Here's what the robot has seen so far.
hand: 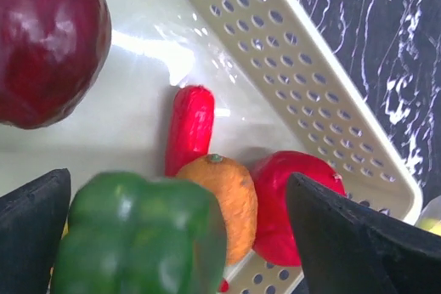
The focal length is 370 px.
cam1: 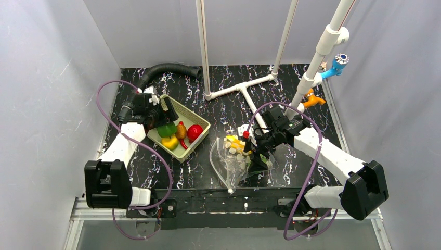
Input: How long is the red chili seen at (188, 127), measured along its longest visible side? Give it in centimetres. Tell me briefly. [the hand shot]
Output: Looks like 4.9 cm.
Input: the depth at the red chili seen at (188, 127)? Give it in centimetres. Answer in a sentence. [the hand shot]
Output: I'd say 22.5 cm.
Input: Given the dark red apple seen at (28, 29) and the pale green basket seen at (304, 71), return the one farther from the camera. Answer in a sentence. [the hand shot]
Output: The pale green basket is more distant.
